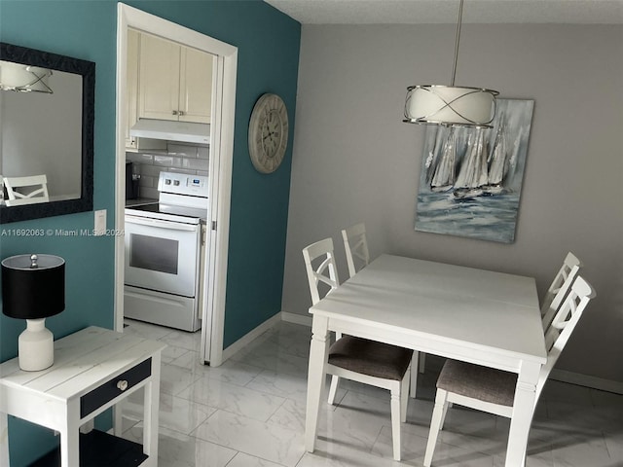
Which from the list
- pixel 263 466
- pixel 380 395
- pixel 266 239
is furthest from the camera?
pixel 266 239

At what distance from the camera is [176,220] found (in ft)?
12.5

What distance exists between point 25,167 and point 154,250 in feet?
6.70

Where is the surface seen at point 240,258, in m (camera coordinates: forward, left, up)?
(3.60, 0.47, -0.17)

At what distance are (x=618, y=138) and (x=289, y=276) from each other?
2.47 metres

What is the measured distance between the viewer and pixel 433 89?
203 centimetres

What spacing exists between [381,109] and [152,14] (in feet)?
6.12

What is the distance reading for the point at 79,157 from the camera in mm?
2133

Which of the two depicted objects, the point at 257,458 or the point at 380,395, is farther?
the point at 380,395

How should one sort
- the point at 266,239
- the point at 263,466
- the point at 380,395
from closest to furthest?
the point at 263,466 < the point at 380,395 < the point at 266,239

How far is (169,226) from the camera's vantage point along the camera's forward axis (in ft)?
12.5

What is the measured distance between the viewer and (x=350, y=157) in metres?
3.96

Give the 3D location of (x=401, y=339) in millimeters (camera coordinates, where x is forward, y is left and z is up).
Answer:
(2357, -395, -464)

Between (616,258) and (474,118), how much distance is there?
199 cm

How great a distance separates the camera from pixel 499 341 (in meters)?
2.24

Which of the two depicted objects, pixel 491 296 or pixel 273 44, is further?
pixel 273 44

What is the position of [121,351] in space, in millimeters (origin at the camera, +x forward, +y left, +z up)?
(2090, 741, -461)

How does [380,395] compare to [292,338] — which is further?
[292,338]

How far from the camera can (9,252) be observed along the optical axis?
1.91 m

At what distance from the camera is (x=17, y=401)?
5.96 ft

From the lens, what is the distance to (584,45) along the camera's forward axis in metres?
3.31

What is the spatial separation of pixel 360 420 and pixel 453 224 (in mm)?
1521

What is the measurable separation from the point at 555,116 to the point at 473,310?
1.58m
